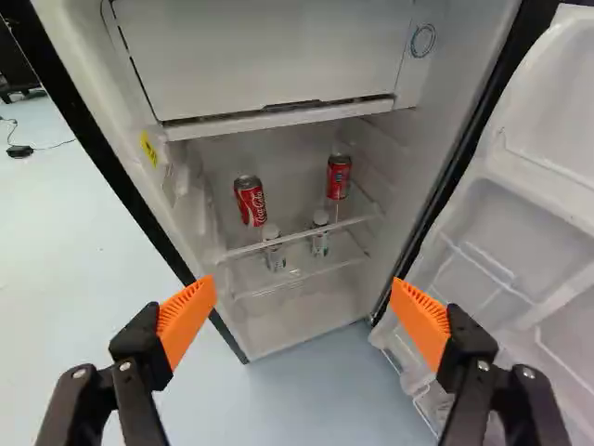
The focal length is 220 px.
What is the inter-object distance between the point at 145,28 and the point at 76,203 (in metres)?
1.511

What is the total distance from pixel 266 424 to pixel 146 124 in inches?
27.36

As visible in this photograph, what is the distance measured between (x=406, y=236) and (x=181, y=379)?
2.375ft

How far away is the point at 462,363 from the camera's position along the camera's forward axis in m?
0.107

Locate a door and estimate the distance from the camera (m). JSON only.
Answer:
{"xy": [524, 223], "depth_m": 0.248}

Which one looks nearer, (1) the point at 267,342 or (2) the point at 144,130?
(2) the point at 144,130

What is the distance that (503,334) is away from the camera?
286mm

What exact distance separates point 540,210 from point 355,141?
0.408 metres

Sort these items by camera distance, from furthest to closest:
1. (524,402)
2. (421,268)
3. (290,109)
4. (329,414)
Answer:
(329,414), (421,268), (290,109), (524,402)

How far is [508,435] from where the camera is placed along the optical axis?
93mm

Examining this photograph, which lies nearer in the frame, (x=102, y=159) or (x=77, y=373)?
(x=77, y=373)

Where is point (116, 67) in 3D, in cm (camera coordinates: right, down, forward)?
(-17.7, -15.4, 20.0)

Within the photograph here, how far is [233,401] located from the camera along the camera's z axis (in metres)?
0.596

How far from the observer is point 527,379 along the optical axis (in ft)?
0.310

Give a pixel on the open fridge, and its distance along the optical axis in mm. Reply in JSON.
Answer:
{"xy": [269, 55], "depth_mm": 251}

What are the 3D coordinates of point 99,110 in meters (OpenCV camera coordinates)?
(-0.164, -0.098, 0.172)

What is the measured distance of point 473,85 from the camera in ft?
0.917

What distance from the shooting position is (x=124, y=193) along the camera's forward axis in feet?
0.730

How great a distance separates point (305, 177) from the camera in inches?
27.48
